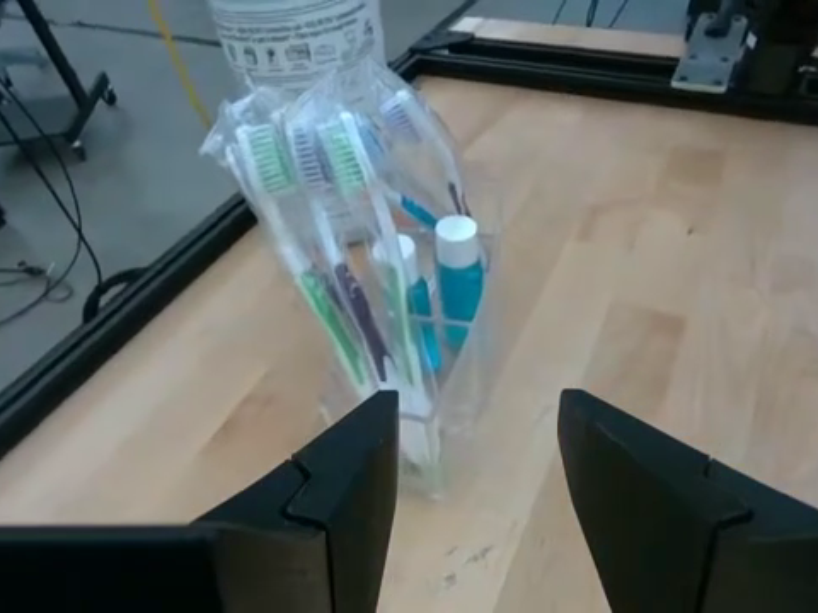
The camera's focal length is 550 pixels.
(1) Find the small blue toothpaste tube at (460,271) in the camera frame (x forward, y left, z up) and report its coordinates in centimeters.
Solution: (30.1, -1.9, 2.2)
